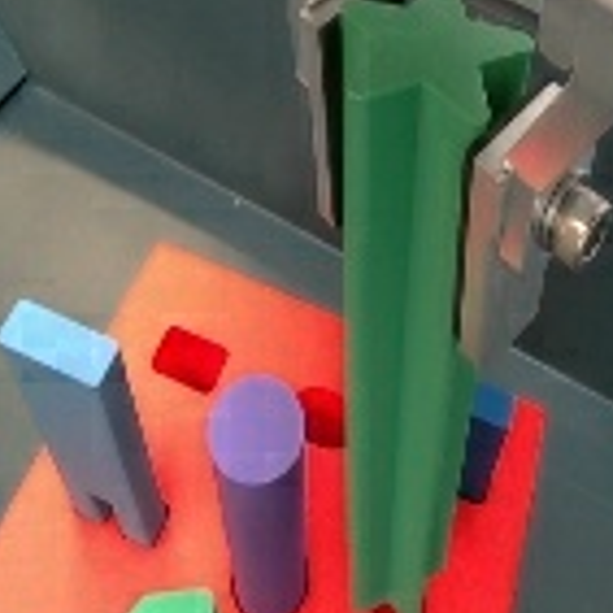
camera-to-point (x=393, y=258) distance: 14 centimetres
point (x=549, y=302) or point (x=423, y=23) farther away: point (x=549, y=302)
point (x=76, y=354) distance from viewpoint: 24 centimetres
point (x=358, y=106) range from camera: 12 centimetres
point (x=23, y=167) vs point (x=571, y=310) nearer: point (x=571, y=310)
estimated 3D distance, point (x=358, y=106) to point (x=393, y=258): 3 centimetres
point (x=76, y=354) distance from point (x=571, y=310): 29 centimetres
